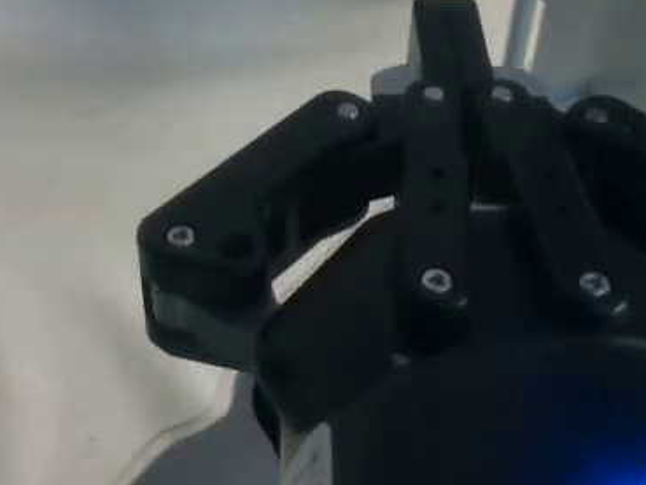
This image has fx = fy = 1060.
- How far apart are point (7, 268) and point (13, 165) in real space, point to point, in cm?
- around 6.9 cm
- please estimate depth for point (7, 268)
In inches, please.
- around 21.8 in
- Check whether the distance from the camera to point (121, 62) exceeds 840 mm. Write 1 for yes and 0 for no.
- 0
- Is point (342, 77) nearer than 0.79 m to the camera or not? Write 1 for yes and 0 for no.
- 1
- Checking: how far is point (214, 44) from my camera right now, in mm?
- around 538 mm
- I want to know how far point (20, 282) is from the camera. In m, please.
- around 0.565 m
